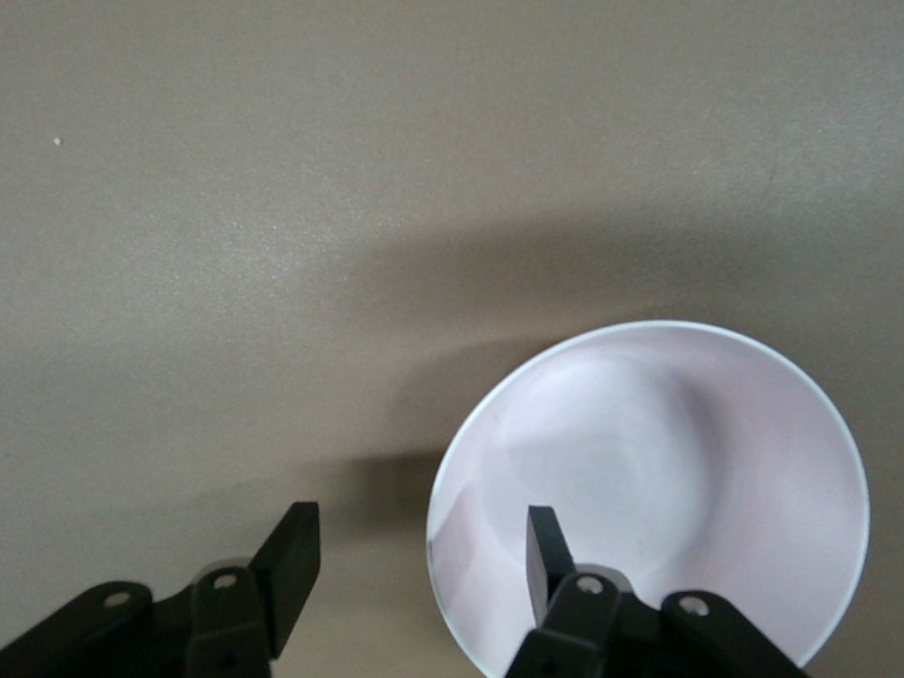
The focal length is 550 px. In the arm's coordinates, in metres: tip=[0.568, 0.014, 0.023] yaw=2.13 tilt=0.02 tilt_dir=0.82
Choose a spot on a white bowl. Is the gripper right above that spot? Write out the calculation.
White bowl: at (695, 465)
Going straight down, the gripper lands at: (425, 520)
Offset right in the image ≈ 0.091 m
Offset up in the image ≈ 0.019 m
Image right, in the arm's axes = (cos(yaw), sin(yaw)) = (cos(2.13), sin(2.13)) = (-0.531, 0.848)
Image up, in the arm's axes = (-sin(yaw), cos(yaw)) = (-0.848, -0.531)
Move = offset right * image right + offset up * image up = 0.091 * (-0.531, 0.848) + 0.019 * (-0.848, -0.531) = (-0.064, 0.067) m
Goal = tip + move = (0.568, 0.014) + (-0.064, 0.067) = (0.504, 0.081) m
Length of the move = sqrt((-0.064)^2 + 0.067^2) = 0.093 m
Lined up (within 0.02 m)? 0.093 >= 0.02, so no
